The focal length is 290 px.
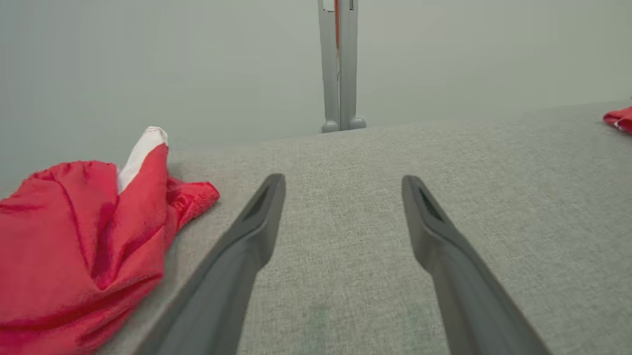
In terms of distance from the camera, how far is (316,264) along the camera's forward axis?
0.559 ft

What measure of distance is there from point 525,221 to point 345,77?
0.497 m

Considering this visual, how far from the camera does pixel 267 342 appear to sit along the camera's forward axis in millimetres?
138

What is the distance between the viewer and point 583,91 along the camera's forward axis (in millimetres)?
727

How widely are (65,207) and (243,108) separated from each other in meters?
0.471

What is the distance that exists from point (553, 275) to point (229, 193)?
226 mm

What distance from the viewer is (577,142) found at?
263 mm

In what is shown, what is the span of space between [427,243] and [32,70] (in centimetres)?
70.5

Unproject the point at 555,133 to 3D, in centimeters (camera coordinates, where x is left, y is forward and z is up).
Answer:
(-26.2, 28.5, 4.8)

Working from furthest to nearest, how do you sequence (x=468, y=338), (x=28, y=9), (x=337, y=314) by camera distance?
1. (x=28, y=9)
2. (x=337, y=314)
3. (x=468, y=338)

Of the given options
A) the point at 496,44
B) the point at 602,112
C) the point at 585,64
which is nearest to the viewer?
the point at 602,112

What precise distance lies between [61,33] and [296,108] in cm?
42.5

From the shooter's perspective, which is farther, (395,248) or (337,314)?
(395,248)

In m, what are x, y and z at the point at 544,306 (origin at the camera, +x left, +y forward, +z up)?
(-0.117, 0.136, -0.067)

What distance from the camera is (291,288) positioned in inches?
6.28

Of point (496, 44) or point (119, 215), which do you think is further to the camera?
point (496, 44)

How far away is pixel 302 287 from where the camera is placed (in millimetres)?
159

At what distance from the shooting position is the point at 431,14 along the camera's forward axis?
55.4 cm

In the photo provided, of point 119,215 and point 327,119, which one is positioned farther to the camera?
point 327,119

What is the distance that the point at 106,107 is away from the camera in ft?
1.816

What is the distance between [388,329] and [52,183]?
0.218 m

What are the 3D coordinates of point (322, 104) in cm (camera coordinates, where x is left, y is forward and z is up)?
(-1.6, 63.0, 16.5)

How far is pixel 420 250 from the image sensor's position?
8.2cm
